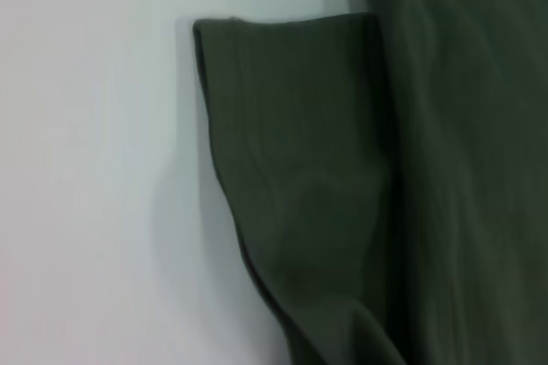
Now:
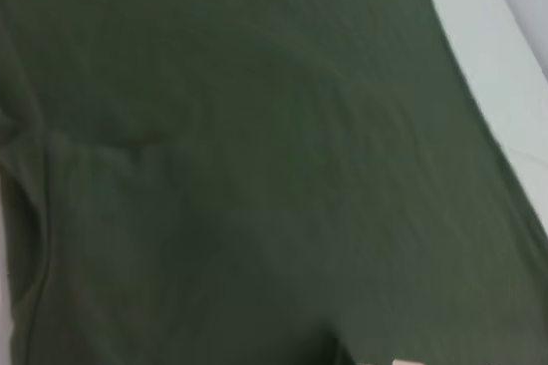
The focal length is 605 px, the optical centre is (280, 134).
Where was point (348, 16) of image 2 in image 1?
out of view
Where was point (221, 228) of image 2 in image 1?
out of view
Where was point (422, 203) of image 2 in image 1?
out of view
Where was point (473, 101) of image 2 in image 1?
out of view
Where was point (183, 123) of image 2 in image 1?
out of view
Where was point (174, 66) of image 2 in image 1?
out of view
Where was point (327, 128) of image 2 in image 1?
out of view
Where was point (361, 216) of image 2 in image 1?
out of view
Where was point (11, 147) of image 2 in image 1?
out of view
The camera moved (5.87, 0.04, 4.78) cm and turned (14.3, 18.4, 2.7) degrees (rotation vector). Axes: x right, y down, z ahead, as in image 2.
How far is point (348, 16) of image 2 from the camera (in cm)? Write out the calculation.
In image 1: out of view, so can't triangulate
Depth ≈ 49.4 cm
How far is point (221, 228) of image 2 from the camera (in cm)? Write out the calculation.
In image 1: out of view, so can't triangulate
Depth ≈ 27.0 cm
